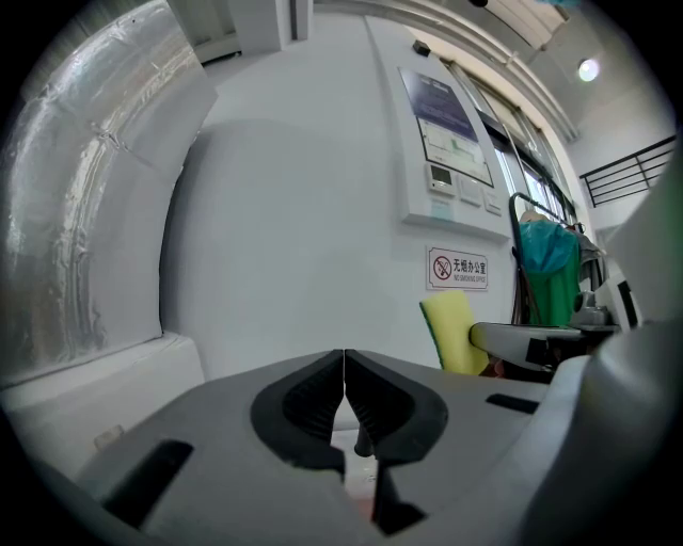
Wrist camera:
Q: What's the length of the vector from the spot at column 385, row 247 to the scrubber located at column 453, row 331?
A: About 27.4 cm.
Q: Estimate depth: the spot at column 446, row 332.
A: About 13.6 cm.
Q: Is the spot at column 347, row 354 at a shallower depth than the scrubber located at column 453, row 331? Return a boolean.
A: True
